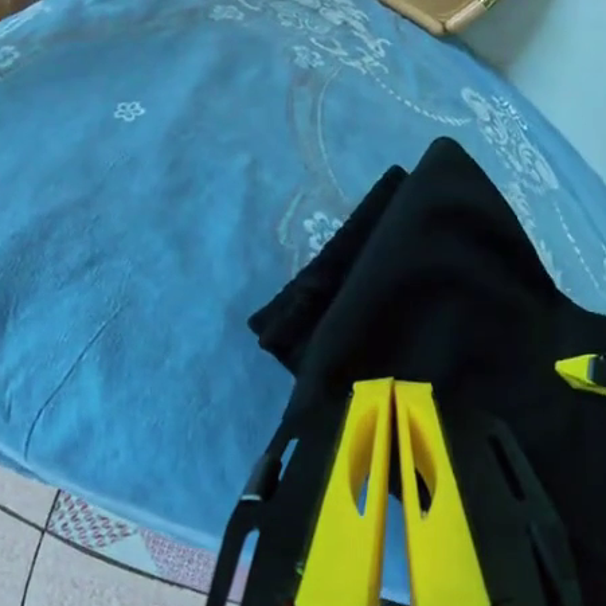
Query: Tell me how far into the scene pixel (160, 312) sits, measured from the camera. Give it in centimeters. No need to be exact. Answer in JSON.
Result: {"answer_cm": 25}
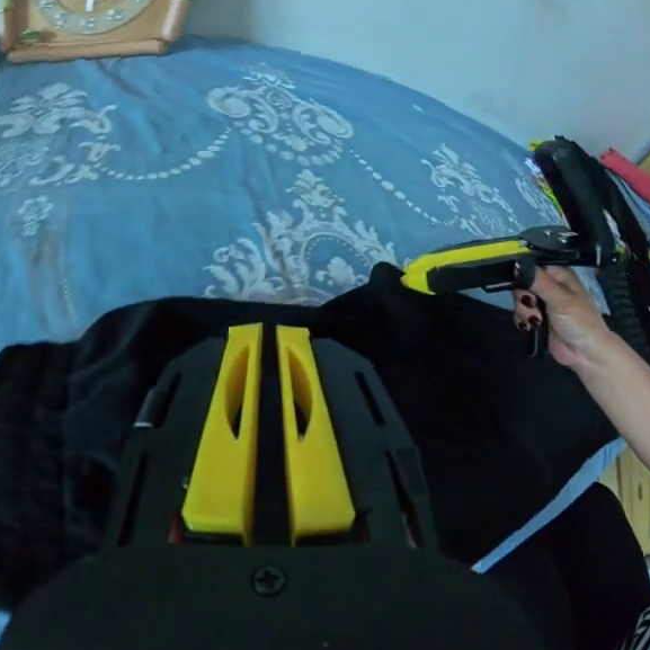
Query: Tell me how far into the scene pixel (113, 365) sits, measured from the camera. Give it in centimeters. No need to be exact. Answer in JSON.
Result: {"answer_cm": 20}
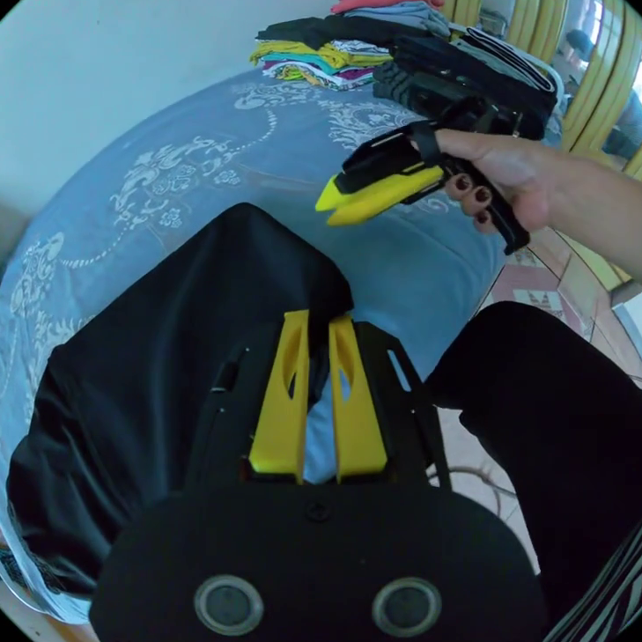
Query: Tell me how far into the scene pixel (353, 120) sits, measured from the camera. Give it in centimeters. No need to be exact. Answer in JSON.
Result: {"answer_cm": 49}
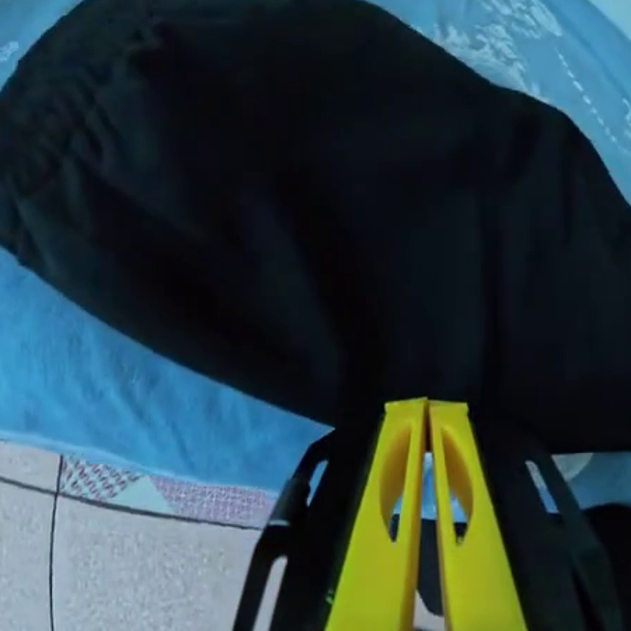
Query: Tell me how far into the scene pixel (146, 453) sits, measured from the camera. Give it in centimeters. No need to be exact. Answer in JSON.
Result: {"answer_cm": 22}
